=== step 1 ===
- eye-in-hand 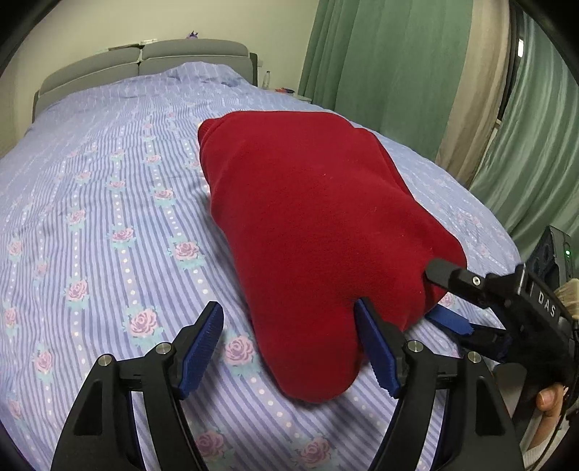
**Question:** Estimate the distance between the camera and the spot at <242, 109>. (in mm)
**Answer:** 496

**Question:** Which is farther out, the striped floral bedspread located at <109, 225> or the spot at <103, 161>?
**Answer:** spot at <103, 161>

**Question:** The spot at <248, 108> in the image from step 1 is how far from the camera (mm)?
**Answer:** 524

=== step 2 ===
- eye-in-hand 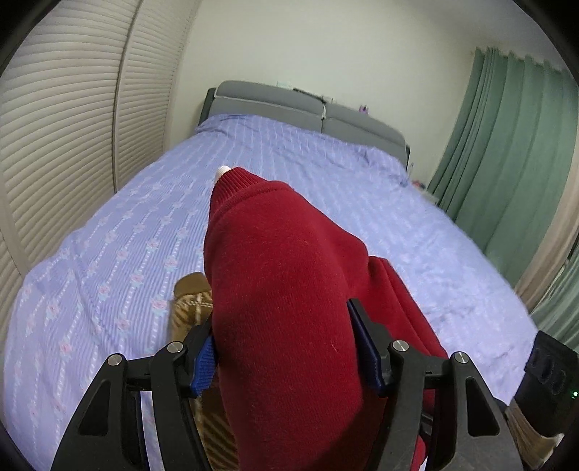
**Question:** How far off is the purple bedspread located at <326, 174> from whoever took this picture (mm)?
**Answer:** 957

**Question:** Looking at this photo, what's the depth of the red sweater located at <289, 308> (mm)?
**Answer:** 82

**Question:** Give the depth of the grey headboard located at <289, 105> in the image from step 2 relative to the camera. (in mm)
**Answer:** 1525

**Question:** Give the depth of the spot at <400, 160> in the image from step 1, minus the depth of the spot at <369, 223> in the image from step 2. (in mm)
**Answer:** -195

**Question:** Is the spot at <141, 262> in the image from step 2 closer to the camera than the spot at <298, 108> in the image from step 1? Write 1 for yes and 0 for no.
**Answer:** 1

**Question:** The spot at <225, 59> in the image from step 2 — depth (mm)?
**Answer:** 1396

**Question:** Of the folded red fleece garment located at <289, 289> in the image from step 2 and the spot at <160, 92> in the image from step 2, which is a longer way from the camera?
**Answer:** spot at <160, 92> in the image from step 2

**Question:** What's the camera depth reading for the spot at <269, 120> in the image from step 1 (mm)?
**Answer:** 147

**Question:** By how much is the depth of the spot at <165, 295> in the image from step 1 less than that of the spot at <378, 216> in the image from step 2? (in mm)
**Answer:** 603

